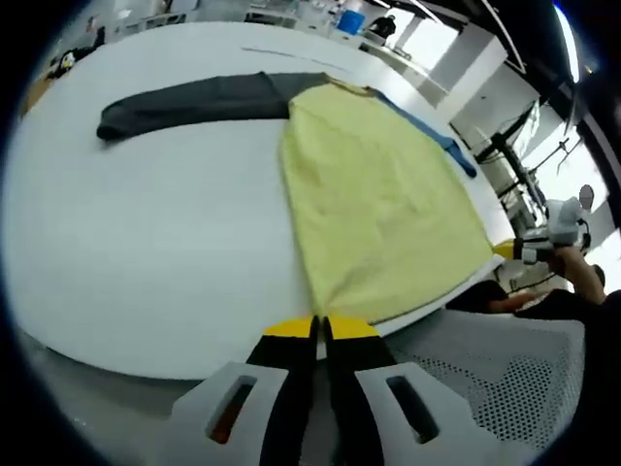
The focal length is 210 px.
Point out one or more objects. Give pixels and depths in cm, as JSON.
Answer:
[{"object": "garment", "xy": [378, 204], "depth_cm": 19.8}, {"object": "white tabletop", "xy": [146, 252], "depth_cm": 10.3}]

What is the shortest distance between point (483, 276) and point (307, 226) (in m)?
0.281

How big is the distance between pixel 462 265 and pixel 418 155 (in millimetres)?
188

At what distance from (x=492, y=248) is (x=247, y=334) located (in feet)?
1.319

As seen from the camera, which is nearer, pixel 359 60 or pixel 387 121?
pixel 387 121

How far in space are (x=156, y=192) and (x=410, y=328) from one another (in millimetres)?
257

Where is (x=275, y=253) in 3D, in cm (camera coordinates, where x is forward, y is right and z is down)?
(14.1, -3.0, 1.8)

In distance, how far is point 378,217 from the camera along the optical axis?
7.42 inches

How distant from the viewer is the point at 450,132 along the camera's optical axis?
0.539 meters

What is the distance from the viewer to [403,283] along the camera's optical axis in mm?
167

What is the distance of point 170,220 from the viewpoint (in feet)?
0.394

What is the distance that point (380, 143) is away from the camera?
265mm

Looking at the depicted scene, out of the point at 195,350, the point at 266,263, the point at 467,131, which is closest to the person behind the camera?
the point at 195,350

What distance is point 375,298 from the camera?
0.150m

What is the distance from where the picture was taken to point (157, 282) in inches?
3.91

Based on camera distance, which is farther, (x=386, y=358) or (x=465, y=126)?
(x=465, y=126)

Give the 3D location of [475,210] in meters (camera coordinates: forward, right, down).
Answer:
(0.311, 0.302, -0.035)

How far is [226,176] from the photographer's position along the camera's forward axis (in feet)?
0.508
